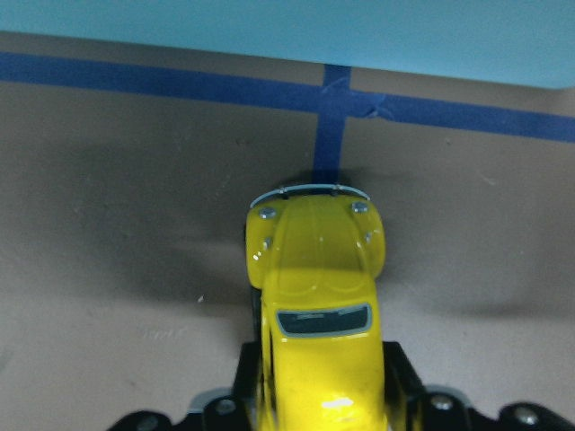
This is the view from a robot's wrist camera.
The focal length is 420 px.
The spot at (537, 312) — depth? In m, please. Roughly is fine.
About 0.18 m from the camera.
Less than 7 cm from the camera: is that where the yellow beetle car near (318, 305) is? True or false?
false
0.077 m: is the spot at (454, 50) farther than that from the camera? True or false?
true
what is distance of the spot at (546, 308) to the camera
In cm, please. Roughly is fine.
That's 18 cm.
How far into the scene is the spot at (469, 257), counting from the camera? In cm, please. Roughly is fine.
Maybe 17 cm.
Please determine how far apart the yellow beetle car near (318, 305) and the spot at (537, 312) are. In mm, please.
I get 109 mm.
